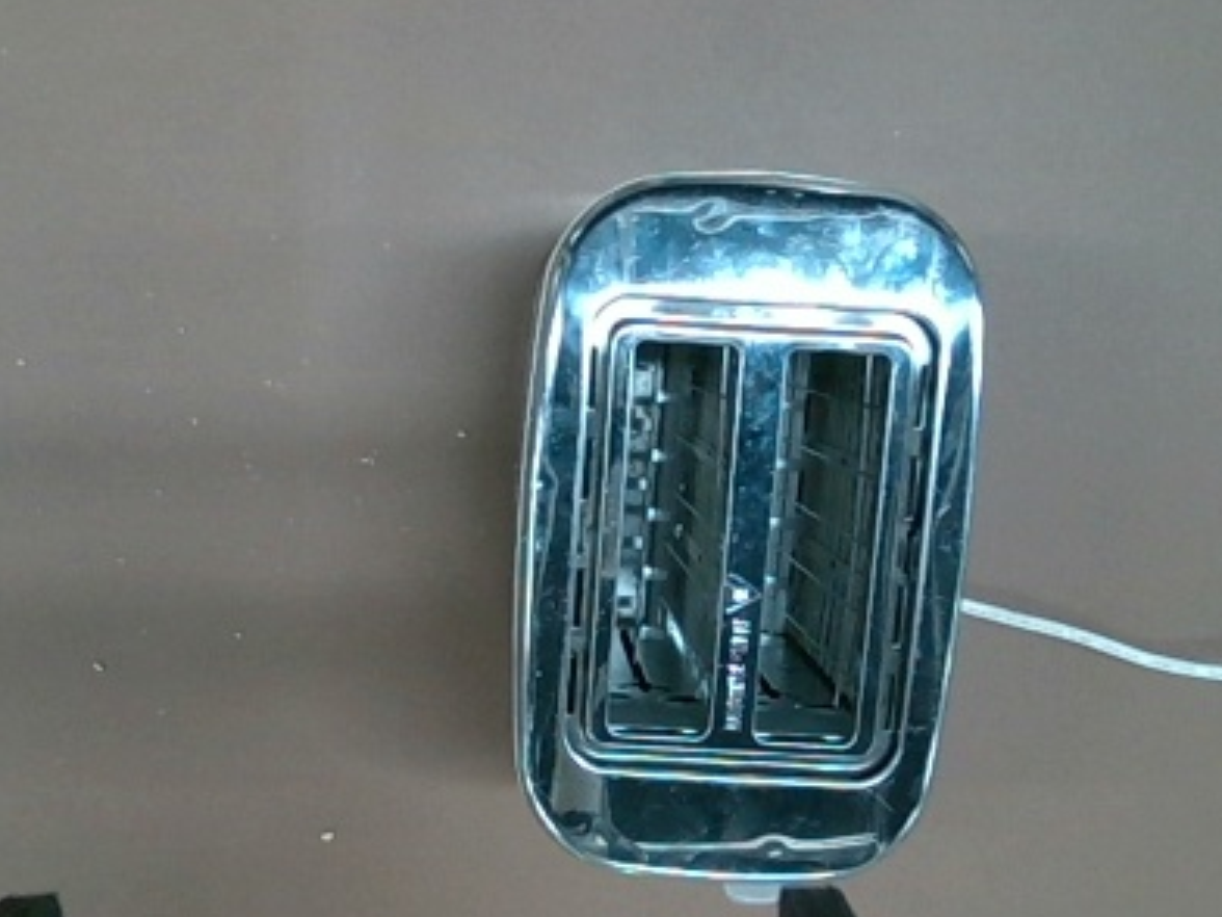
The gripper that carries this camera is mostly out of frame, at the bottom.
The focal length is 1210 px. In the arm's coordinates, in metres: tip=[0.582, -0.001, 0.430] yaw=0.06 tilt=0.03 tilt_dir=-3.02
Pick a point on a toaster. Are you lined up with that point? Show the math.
Toaster: pixel (752, 544)
Going straight down, the gripper lands at: (495, 492)
Offset right in the picture ≈ 0.092 m
Offset up in the picture ≈ 0.004 m
Picture right, in the arm's axes = (cos(yaw), sin(yaw)) = (cos(0.06), sin(0.06)) = (0.998, 0.060)
Picture up, in the arm's axes = (-sin(yaw), cos(yaw)) = (-0.060, 0.998)
Move = offset right · picture right + offset up · picture up = 0.092 · (0.998, 0.060) + 0.004 · (-0.060, 0.998) = (0.092, 0.010) m
Goal = tip + move = (0.582, -0.001) + (0.092, 0.010) = (0.674, 0.009) m
Length of the move = √(0.092² + 0.010²) = 0.093 m
Lined up (within 0.02 m)? 0.093 ≥ 0.02, so no
